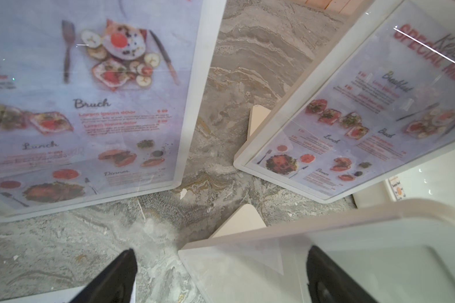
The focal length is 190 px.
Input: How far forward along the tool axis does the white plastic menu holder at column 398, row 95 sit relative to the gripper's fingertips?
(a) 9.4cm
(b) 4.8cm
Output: a
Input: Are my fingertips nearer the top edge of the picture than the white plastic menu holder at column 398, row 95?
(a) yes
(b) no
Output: b
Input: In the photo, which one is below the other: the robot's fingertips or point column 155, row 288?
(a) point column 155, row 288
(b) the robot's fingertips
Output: a
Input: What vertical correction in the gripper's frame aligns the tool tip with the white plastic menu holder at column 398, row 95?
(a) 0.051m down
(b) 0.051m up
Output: b
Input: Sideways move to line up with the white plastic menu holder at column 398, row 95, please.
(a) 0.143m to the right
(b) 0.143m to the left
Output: a
